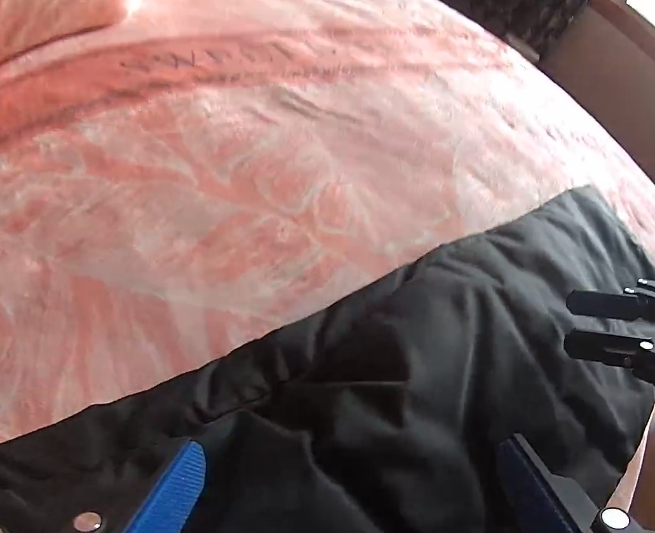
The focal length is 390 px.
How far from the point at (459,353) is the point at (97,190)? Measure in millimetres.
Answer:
Somewhere around 241 millimetres.
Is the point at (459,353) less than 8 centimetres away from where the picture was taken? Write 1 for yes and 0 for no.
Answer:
0
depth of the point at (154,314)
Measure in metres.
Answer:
0.189 metres.
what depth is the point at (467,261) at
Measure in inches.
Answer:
The camera is 9.5 inches from the point at (467,261).
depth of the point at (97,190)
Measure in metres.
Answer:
0.221 metres, roughly.
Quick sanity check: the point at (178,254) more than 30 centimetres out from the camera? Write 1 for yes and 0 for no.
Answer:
0
